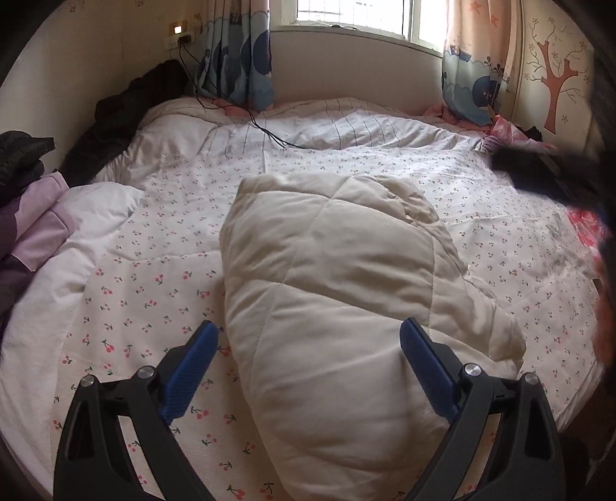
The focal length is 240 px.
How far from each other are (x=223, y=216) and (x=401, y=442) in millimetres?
415

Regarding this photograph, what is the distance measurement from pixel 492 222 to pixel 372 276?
1.447ft

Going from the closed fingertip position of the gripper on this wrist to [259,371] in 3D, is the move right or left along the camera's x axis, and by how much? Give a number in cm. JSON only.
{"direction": "left", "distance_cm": 2.7}

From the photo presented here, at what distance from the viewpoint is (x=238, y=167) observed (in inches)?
21.39

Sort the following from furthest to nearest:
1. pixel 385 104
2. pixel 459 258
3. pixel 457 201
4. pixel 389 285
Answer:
pixel 385 104, pixel 457 201, pixel 459 258, pixel 389 285

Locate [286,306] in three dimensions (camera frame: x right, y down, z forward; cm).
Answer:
(-1.3, 2.8, 13.6)

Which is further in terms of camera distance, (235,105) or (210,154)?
(235,105)

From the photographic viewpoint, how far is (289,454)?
93 mm

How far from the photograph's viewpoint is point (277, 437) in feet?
0.33

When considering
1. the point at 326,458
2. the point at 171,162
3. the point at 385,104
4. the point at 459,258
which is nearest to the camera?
the point at 326,458

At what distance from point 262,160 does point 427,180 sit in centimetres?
42.0

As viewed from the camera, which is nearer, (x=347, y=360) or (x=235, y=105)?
(x=347, y=360)

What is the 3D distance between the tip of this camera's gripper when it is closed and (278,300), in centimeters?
2.3

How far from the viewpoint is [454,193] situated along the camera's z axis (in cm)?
46.2

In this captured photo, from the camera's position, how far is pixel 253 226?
18.3 centimetres

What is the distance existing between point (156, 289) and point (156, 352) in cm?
9.6

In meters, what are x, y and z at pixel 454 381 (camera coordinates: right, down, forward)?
(0.051, 0.042, 0.062)

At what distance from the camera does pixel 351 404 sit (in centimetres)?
9.6

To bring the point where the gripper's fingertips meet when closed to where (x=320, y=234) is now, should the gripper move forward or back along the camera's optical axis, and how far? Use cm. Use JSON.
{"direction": "forward", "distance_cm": 3.2}

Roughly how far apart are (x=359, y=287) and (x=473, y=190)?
555 mm

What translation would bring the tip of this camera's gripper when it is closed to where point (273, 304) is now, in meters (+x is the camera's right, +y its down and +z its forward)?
(-0.020, -0.008, 0.009)

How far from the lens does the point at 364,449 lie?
0.08 m

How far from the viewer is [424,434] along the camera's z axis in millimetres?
83

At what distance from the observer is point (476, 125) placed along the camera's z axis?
780mm

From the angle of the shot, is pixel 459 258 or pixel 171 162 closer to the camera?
pixel 459 258

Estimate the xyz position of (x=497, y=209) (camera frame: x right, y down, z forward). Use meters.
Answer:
(0.455, -0.120, 0.423)

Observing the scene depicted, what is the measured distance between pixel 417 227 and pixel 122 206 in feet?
1.67
